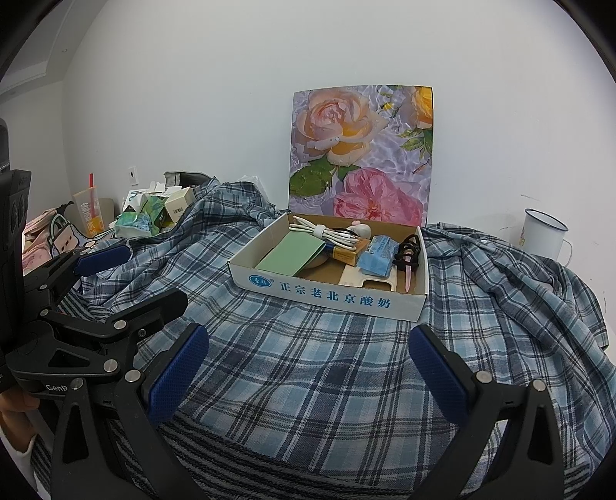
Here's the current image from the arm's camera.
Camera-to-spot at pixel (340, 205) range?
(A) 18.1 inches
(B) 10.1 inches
A
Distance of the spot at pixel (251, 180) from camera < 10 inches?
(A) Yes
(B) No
B
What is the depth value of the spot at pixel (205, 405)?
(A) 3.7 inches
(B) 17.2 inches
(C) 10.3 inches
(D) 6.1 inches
D
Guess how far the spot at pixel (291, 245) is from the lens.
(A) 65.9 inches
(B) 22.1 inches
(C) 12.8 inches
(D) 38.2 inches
C
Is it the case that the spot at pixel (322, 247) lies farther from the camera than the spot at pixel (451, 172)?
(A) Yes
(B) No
B
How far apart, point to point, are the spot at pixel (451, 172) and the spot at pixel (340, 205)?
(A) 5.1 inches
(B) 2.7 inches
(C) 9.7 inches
C
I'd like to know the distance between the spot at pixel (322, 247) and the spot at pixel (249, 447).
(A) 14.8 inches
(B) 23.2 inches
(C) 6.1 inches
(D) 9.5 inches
D
